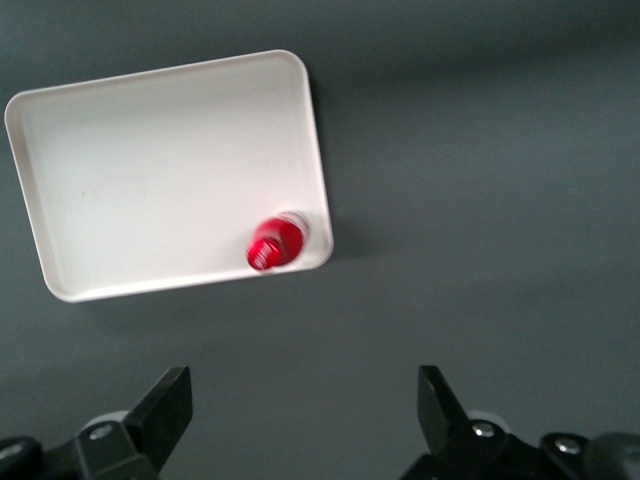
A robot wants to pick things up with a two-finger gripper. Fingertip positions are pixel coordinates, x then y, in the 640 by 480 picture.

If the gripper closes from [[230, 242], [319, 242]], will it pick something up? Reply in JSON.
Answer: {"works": true}

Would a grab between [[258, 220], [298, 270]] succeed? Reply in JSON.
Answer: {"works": true}

